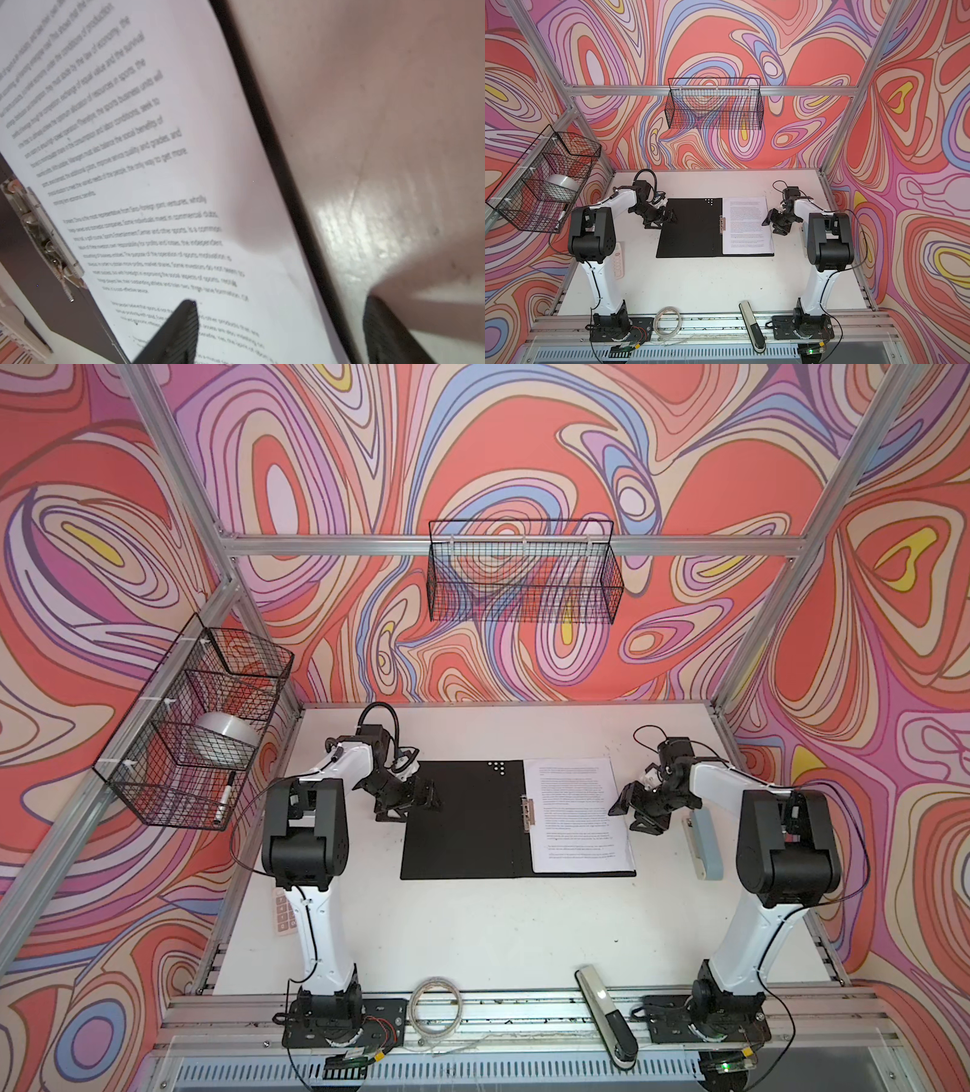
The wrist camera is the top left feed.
point (457,158) depth from viewpoint: 0.058m
point (233,171) depth from viewpoint: 0.099m
the files seen at (135,81) depth from viewpoint: 0.102m
point (230,42) depth from viewpoint: 0.077m
